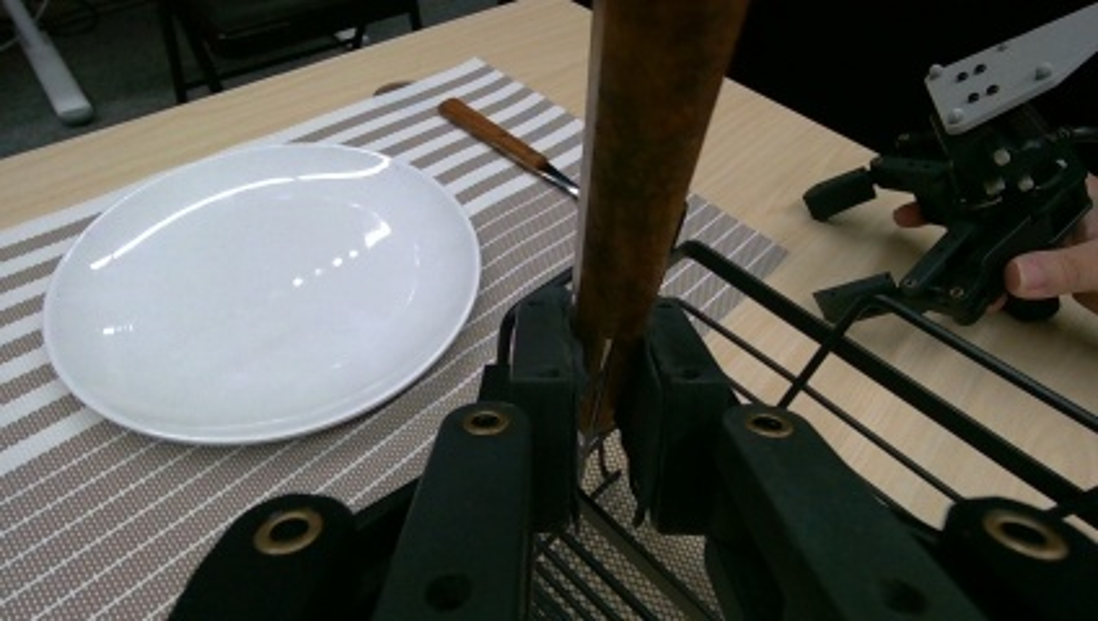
With x increasing rightward, is the step dx from the image centre to the white plate at (x=252, y=278) positive?
No
To move the white plate at (x=252, y=278) closer to the middle of the picture, which way would it have to go, right or left?
Right
